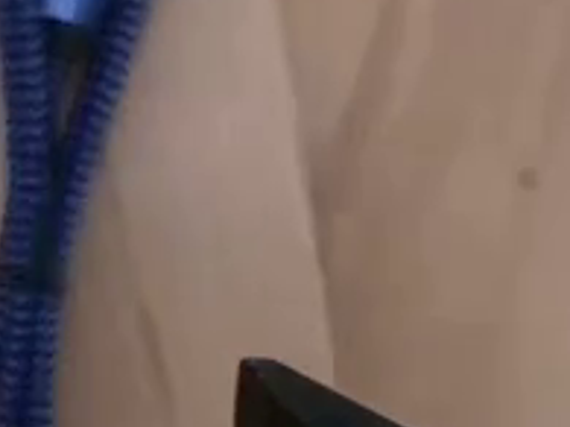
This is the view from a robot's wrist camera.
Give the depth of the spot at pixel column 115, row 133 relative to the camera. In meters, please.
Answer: It's about 0.143 meters away.
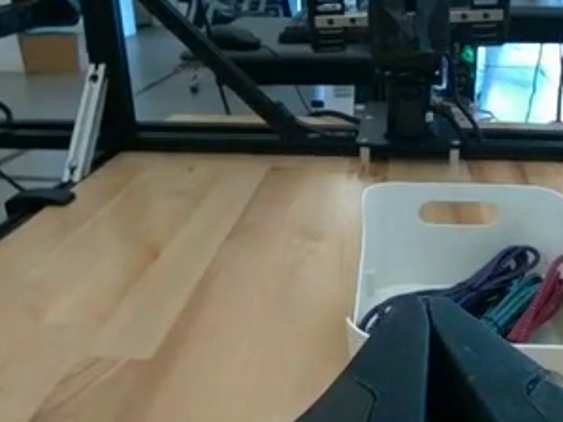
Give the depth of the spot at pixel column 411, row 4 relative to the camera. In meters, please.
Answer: It's about 0.524 meters away.
